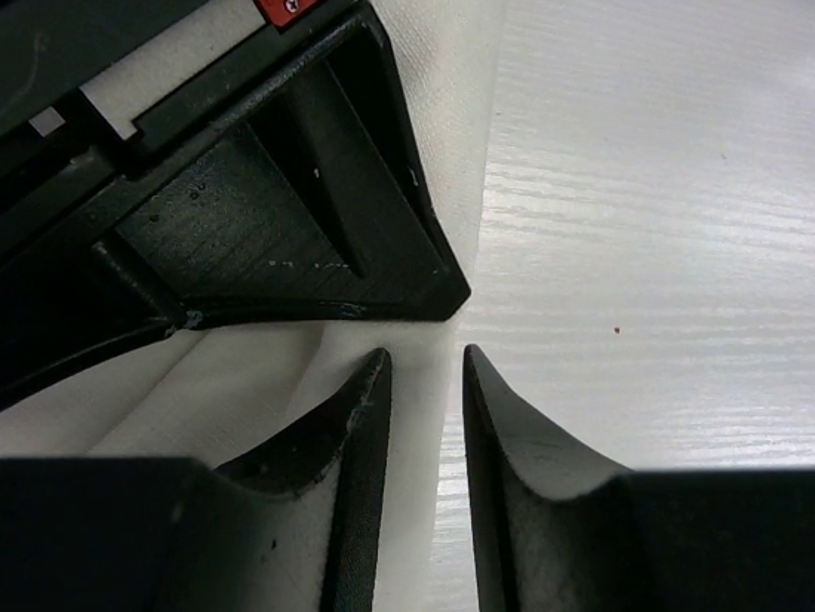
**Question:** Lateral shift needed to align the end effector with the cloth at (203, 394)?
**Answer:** 5.9 cm left.

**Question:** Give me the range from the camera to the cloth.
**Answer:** About 15.7 cm.

